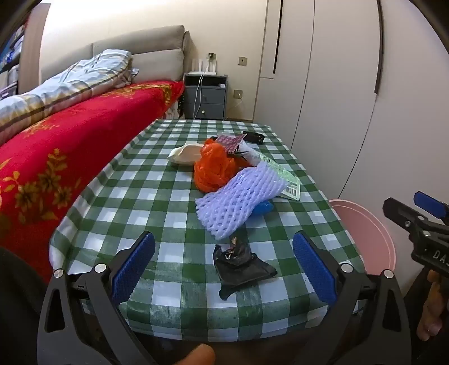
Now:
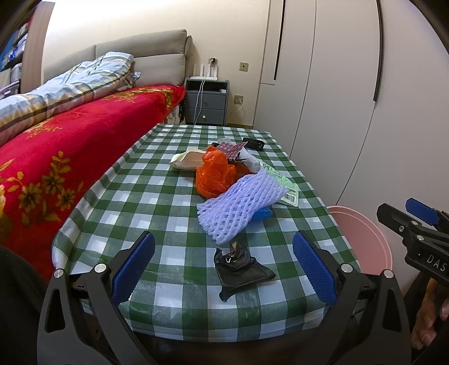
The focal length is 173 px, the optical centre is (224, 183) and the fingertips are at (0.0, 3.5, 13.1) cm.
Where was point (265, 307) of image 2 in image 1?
[266, 305]
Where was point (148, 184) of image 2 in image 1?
[145, 180]
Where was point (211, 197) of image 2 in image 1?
[210, 192]
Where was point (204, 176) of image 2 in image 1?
[202, 170]
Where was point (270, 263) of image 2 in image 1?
[272, 259]
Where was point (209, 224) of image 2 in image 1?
[208, 219]
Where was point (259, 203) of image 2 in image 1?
[259, 196]
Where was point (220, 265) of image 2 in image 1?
[219, 262]
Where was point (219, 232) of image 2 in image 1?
[218, 227]
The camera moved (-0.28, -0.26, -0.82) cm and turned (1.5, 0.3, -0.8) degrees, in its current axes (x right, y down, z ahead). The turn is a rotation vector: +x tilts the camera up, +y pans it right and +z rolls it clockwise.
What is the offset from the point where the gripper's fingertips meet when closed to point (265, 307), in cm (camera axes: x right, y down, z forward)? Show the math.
Same point in image 1: (266, 305)
Lens distortion: too large to triangulate
Estimated depth ≈ 15.6 cm
Right of the camera ≈ 4.6 cm
Down from the camera ≈ 14.1 cm
From the fingertips = (right, down, depth) - fingertips = (4.6, 14.1, 15.6) - (0.0, 3.5, 13.1) = (4.6, 10.6, 2.5) cm
Between the fingers? no
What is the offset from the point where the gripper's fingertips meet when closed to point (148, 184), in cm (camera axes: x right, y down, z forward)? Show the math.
Same point in image 1: (145, 180)
Lens distortion: small
Corrected for the turn = (145, 180) rotated by (-1.5, -0.3, 0.8) degrees = (144, 183)
Parallax in x = 144 - 148 = -4 px, too small to triangulate
Estimated depth ≈ 32.4 cm
Right of the camera ≈ -15.4 cm
Down from the camera ≈ 0.3 cm
From the fingertips = (right, down, depth) - fingertips = (-15.4, 0.3, 32.4) - (0.0, 3.5, 13.1) = (-15.4, -3.2, 19.3) cm
Between the fingers? no
